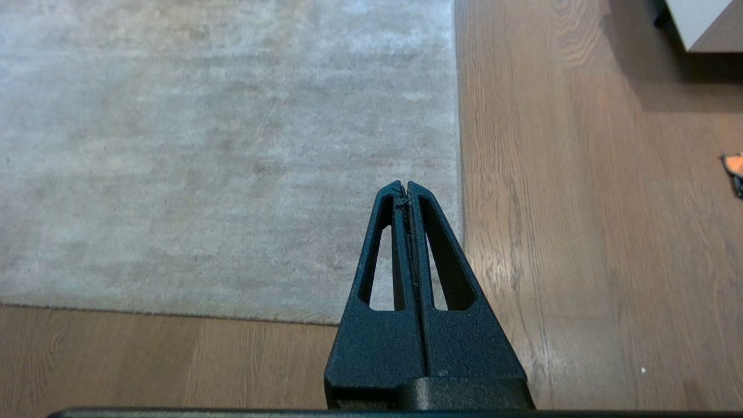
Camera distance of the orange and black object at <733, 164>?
Approximately 80cm.
